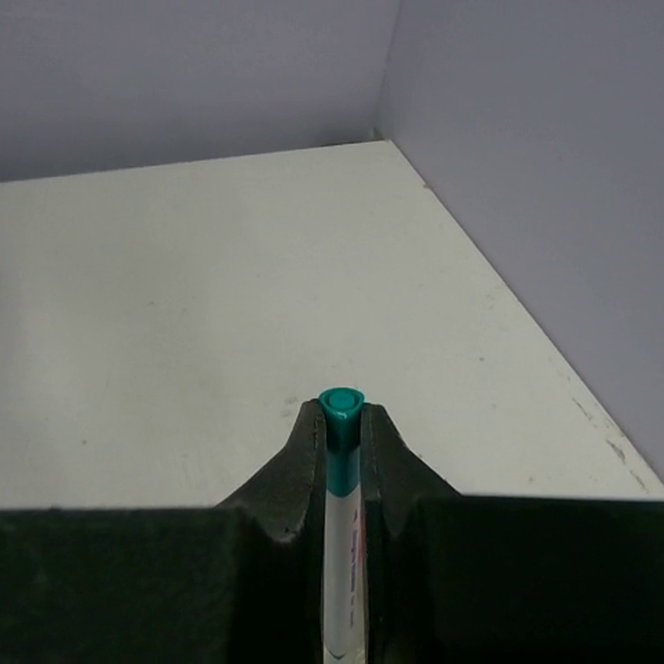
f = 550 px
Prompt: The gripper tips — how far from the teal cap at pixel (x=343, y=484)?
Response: 1.8 centimeters

